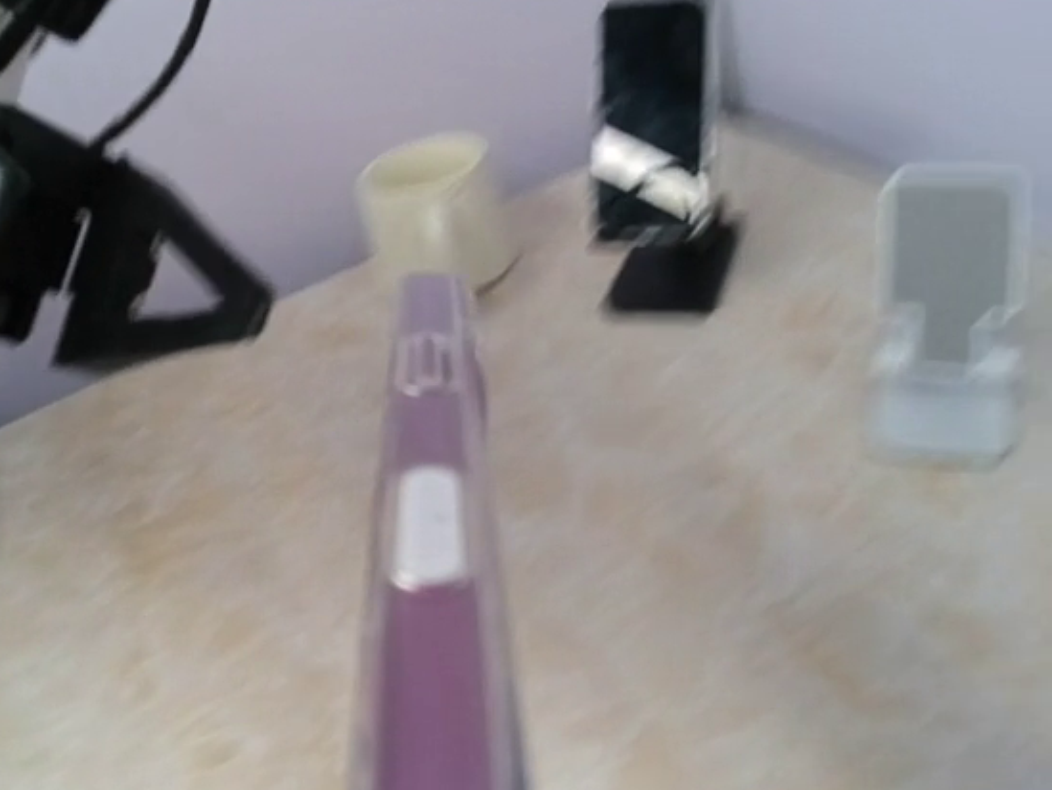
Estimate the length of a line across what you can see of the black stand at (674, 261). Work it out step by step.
Physical size ≈ 7.0 cm
Endpoints: (625, 261), (731, 261)
Apparent size = 731 - 625 = 106 px
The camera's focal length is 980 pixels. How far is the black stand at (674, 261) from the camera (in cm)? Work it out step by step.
Distance = focal length · physical size / apparent size = 980 · 7.0 / 106 = 64.7 cm
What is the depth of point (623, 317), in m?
0.607
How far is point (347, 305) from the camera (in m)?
0.711
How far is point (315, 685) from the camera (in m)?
0.427
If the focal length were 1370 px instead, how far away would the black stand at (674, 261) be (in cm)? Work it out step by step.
Distance = focal length · physical size / apparent size = 1370 · 7.0 / 106 = 90.5 cm
